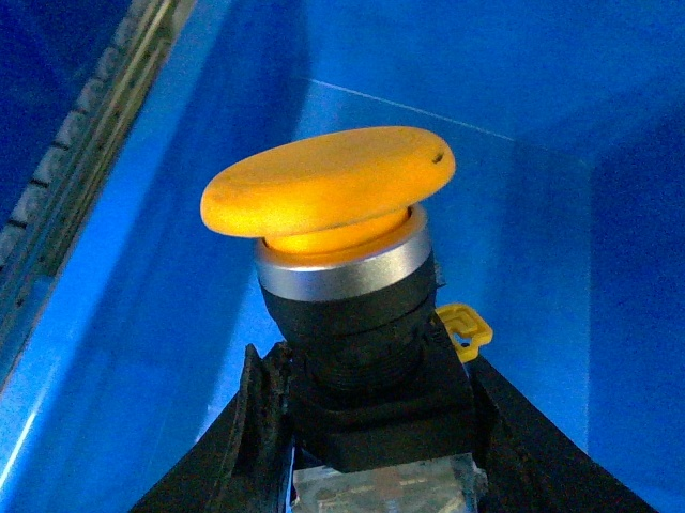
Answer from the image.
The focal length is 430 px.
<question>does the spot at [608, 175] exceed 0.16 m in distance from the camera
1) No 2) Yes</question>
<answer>2</answer>
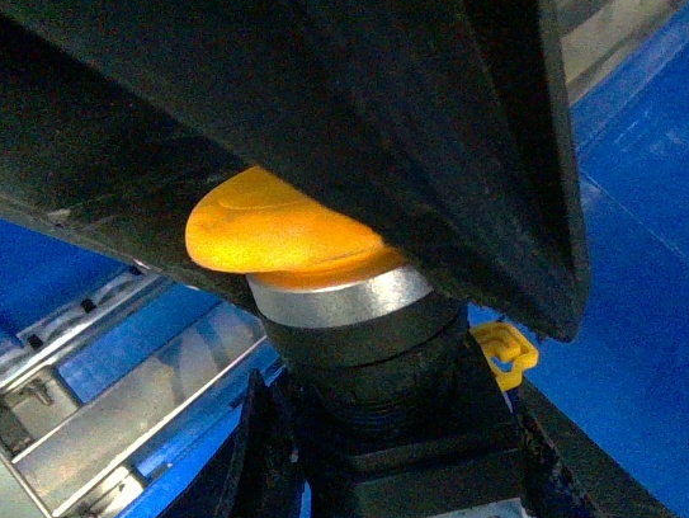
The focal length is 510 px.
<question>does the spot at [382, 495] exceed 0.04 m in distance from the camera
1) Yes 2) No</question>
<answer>1</answer>
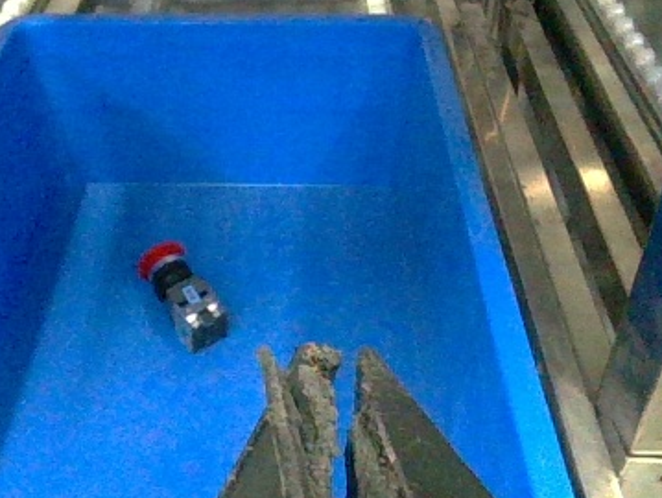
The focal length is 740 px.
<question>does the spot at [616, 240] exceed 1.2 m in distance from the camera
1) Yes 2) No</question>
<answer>2</answer>
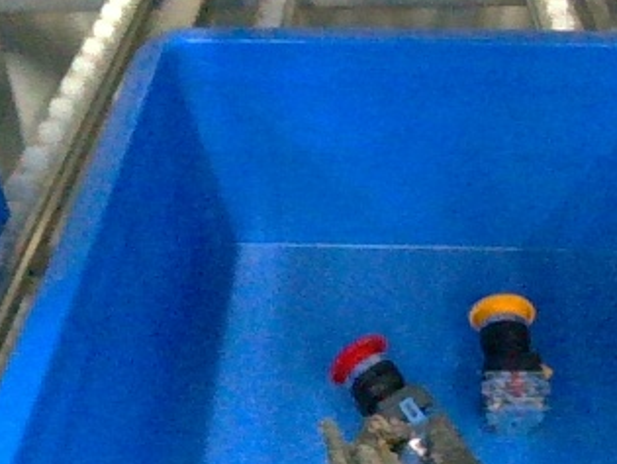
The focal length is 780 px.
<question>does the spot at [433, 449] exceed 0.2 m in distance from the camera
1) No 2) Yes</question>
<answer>1</answer>
